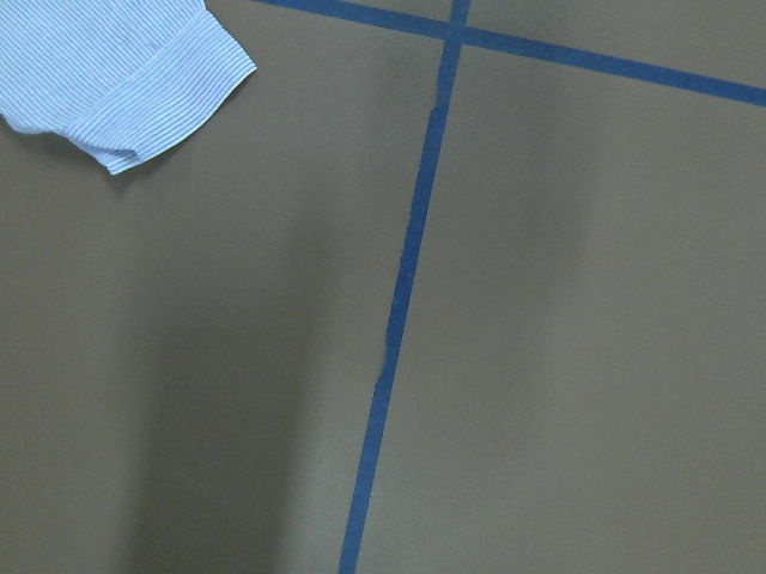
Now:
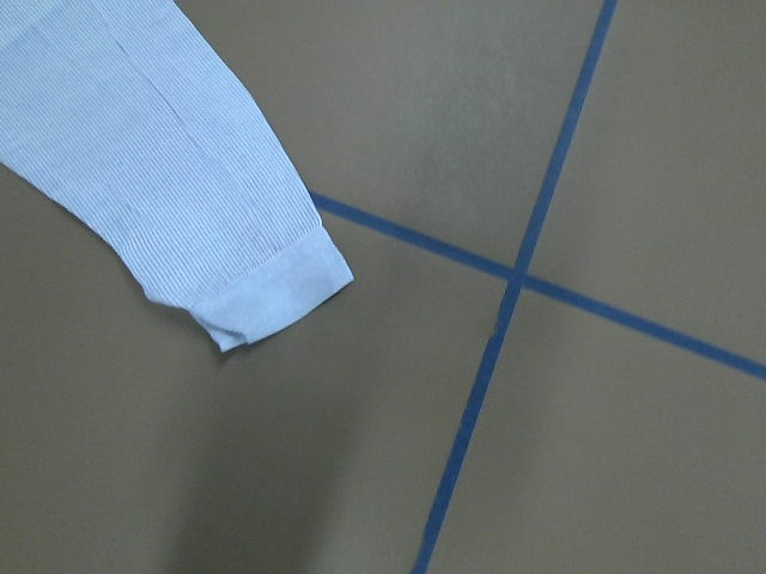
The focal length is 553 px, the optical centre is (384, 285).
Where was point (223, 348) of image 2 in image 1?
[113, 171]
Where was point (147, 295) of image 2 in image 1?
[11, 125]
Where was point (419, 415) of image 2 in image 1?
[361, 214]
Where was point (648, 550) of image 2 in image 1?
[639, 319]
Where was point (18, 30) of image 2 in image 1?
out of view
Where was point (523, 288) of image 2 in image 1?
[464, 45]
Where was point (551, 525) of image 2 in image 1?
[527, 310]
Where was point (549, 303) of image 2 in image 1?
[496, 57]
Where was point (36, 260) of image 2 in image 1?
out of view
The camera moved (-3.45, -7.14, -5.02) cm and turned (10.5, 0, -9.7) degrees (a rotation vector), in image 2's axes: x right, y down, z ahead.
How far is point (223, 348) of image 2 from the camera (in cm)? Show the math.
Same point in image 1: (113, 171)
Lens distortion: small
Corrected for the turn = (113, 171) rotated by (-10.5, 0, 9.7) degrees = (134, 231)
Parallax in y = 231 − 348 = -117 px
Pixels from centre = 231 − 285 = -54 px
Depth = (focal length × move down − pixels from centre × move ahead) ÷ parallax = (553 × (-7.14) − (-54) × (-5.02)) ÷ (-117) = (-3948.42 − 271.08) ÷ (-117) = -4219.5 ÷ (-117) = 36.1 cm
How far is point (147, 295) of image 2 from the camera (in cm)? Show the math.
Same point in image 1: (11, 125)
Lens distortion: small
Corrected for the turn = (11, 125) rotated by (-10.5, 0, 9.7) degrees = (50, 173)
Parallax in y = 173 − 295 = -122 px
Pixels from centre = 173 − 285 = -112 px
Depth = (focal length × move down − pixels from centre × move ahead) ÷ parallax = (553 × (-7.14) − (-112) × (-5.02)) ÷ (-122) = (-3948.42 − 562.24) ÷ (-122) = -4510.66 ÷ (-122) = 37.0 cm
